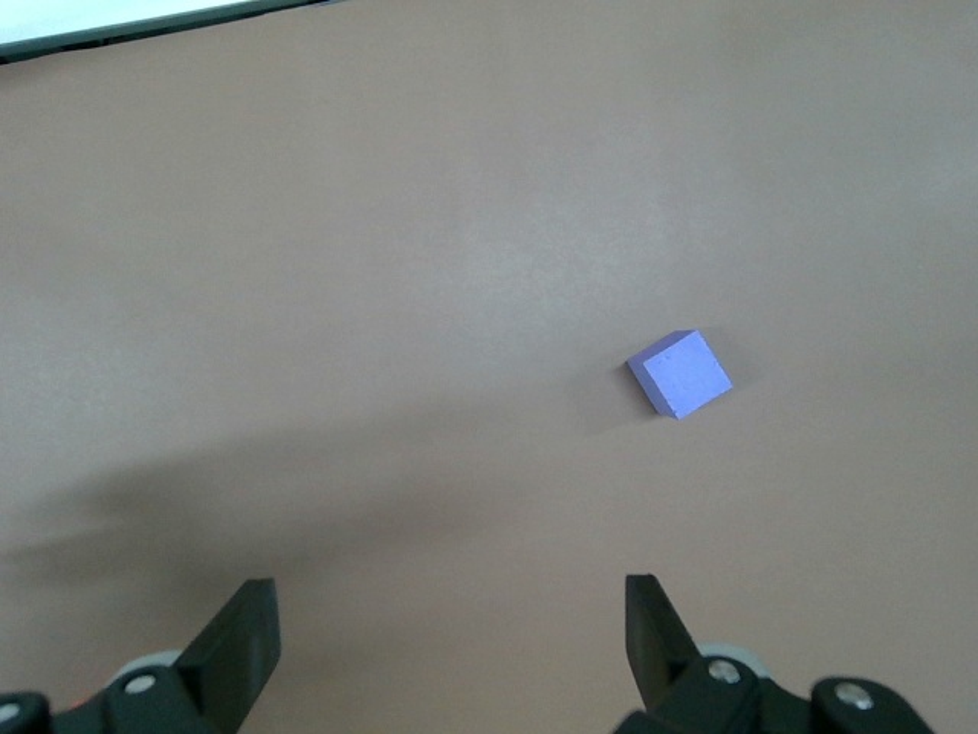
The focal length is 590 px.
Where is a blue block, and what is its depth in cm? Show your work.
Location: (680, 375)
Edge pixels: (647, 393), (713, 354)
Size in pixels = √((713 - 647)² + (393 - 354)²) = 77 px
Actual size ≈ 6.8 cm
Depth = focal length · actual size / size in pixels = 590 · 6.8 / 77 = 52.1 cm
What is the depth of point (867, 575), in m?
0.606
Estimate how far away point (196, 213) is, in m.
0.566
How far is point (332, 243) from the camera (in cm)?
57.2
